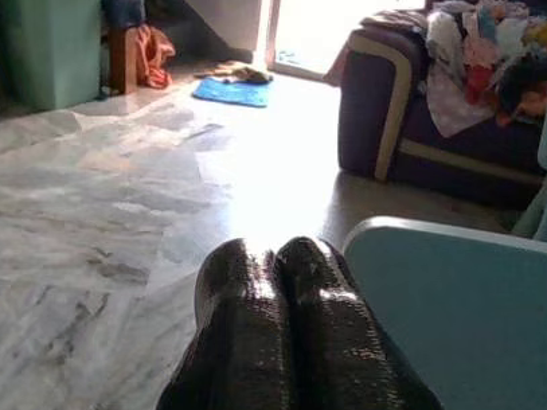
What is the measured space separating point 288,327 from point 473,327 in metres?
0.464

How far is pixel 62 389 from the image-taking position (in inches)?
42.26

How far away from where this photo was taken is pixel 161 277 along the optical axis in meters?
1.415

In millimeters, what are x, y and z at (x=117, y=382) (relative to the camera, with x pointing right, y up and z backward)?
(-329, -374, -1107)

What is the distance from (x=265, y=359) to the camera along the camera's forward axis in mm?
62

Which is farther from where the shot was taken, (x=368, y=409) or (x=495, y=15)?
(x=495, y=15)

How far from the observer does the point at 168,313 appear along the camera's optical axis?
4.280 feet

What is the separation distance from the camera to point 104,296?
1325 millimetres

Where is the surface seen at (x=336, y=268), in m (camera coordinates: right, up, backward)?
(0.010, -0.010, -0.086)

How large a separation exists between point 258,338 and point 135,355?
1198 mm

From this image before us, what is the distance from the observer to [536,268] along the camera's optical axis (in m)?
0.469

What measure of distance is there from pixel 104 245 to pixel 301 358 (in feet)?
4.972

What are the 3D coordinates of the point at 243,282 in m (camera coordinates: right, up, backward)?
(-0.004, -0.011, -0.078)

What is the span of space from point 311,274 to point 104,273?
4.603 feet

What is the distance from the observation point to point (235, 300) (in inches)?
2.87

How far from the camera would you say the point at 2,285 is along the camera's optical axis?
130.7cm

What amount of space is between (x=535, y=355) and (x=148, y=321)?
0.959 meters

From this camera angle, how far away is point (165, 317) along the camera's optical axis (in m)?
1.290
